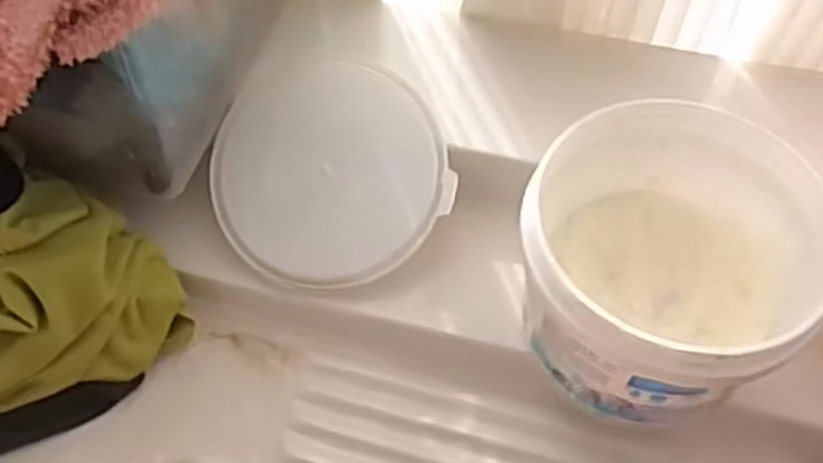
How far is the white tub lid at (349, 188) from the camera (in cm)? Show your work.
Opposite edges: (208, 175), (457, 175)
Actual size ~ 13.1 cm
Size in pixels = 457 - 208 = 249 px
Focal length ~ 900 px
Depth = focal length * actual size / size in pixels = 900 * 13.1 / 249 = 47.3 cm
